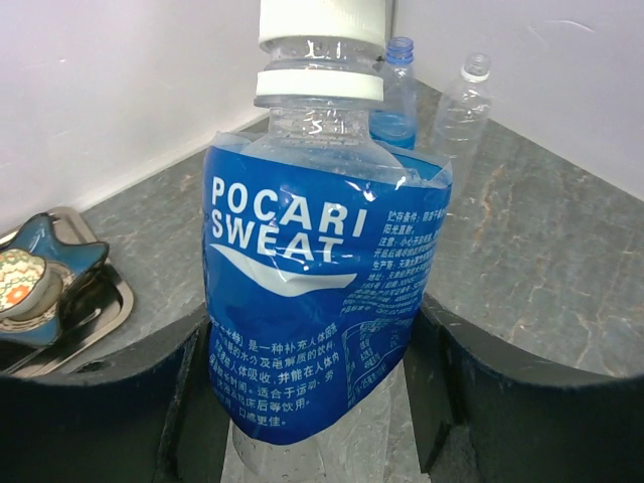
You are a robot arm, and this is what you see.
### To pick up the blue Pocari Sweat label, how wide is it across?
52 millimetres.

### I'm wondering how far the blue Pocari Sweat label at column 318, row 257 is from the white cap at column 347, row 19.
51 millimetres.

